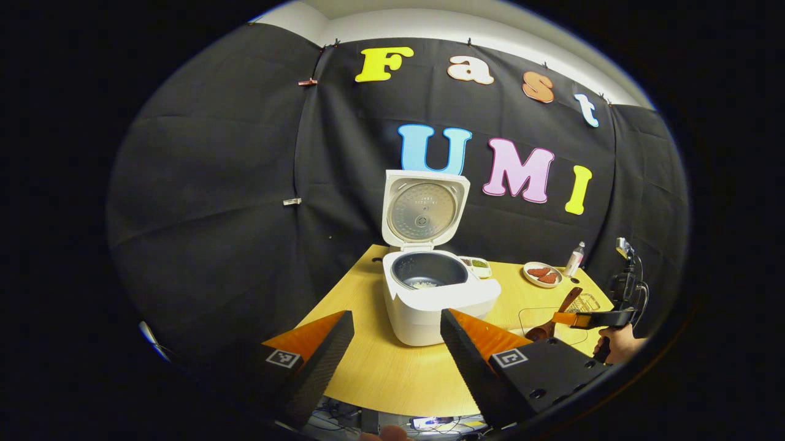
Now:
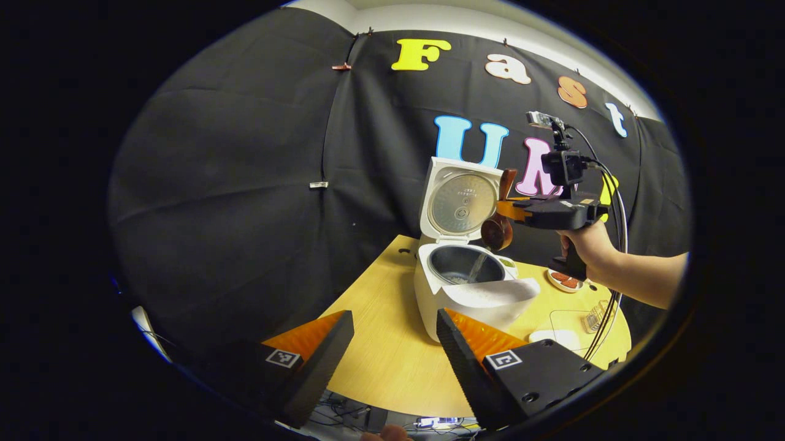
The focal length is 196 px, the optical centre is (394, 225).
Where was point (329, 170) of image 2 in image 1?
[301, 186]
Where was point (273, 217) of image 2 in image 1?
[252, 235]
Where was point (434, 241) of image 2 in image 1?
[399, 249]
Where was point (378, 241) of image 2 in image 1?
[354, 251]
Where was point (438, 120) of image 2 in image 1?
[401, 129]
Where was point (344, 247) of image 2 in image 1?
[323, 259]
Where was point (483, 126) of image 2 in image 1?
[446, 131]
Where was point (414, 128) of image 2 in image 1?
[379, 139]
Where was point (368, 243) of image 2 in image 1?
[346, 254]
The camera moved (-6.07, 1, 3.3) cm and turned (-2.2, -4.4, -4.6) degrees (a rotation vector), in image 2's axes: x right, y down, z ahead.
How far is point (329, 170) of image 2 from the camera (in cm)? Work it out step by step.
Same point in image 1: (301, 186)
Lens distortion: too large to triangulate
Depth by eye ≈ 88.8 cm
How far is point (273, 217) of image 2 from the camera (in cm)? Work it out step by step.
Same point in image 1: (252, 235)
Lens distortion: too large to triangulate
Depth by eye ≈ 69.4 cm
